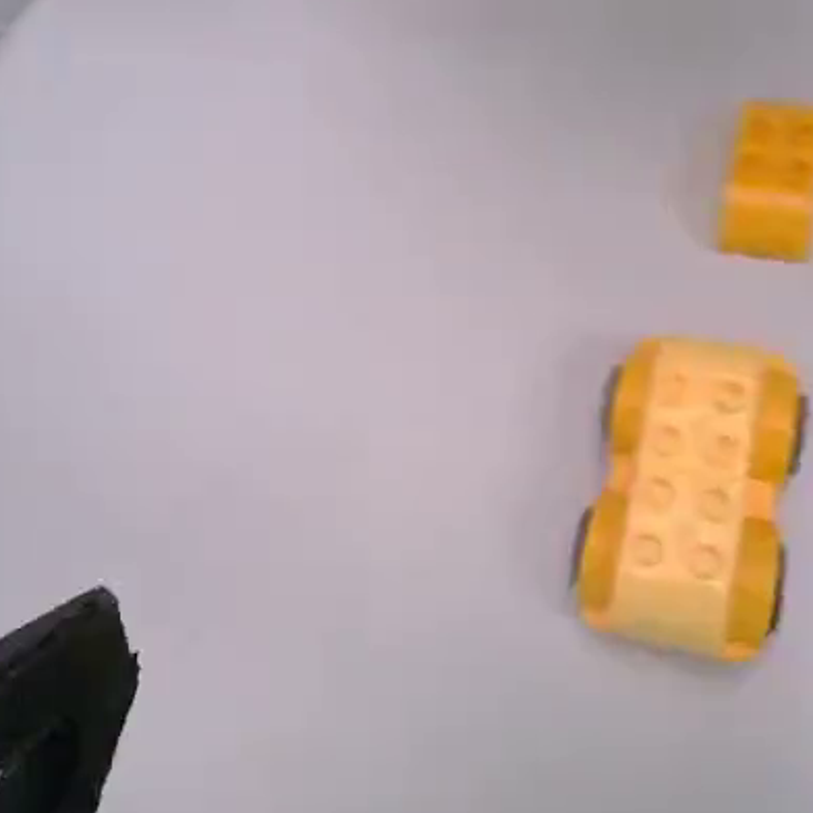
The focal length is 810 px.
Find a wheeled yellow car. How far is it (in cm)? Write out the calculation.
Pixel: (679, 546)
Edge pixels: (667, 645), (711, 343)
Size in pixels = sqrt((711 - 667)**2 + (645 - 343)**2) = 305 px
Real size ~ 8.8 cm
Distance = focal length * real size / size in pixels = 810 * 8.8 / 305 = 23.4 cm
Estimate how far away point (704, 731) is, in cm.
24.0
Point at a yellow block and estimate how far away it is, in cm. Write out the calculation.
Pixel: (772, 189)
Edge pixels: (764, 255), (784, 103)
Size in pixels = sqrt((784 - 764)**2 + (255 - 103)**2) = 153 px
Real size ~ 5.5 cm
Distance = focal length * real size / size in pixels = 810 * 5.5 / 153 = 29.1 cm
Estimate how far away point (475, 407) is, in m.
0.293
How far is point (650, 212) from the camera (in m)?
0.310
